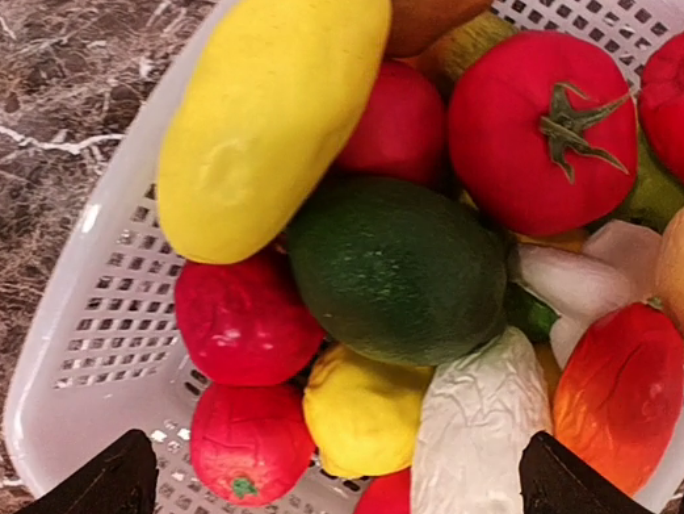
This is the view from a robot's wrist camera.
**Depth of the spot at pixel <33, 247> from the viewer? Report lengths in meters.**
Its depth is about 0.254 m.

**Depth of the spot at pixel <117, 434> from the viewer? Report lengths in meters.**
Its depth is about 0.196 m.

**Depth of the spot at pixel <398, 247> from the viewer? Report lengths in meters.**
Its depth is about 0.143 m.

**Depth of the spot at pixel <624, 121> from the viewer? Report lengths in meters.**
Its depth is about 0.135 m.

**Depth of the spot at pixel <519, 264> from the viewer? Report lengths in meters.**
Its depth is about 0.172 m.

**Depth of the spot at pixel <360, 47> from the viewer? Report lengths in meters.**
Its depth is about 0.112 m.

